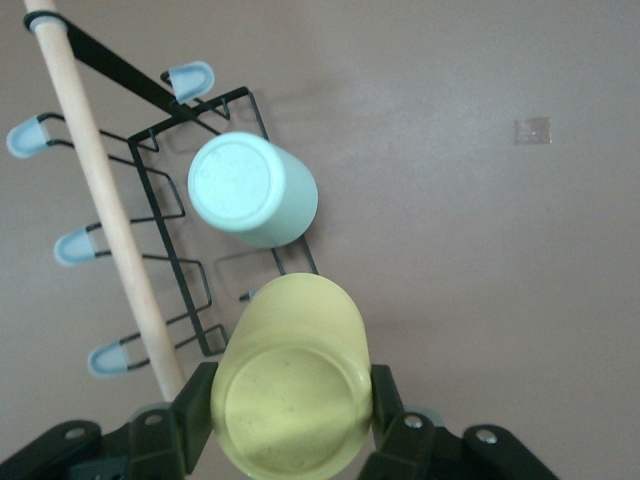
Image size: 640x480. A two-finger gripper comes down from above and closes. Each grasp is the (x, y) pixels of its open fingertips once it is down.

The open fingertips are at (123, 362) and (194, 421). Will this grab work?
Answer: No

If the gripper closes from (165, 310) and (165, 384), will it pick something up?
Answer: No

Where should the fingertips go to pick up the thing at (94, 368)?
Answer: [[119, 323], [145, 377]]

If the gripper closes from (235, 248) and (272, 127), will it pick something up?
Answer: Yes

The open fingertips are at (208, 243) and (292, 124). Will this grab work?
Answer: Yes

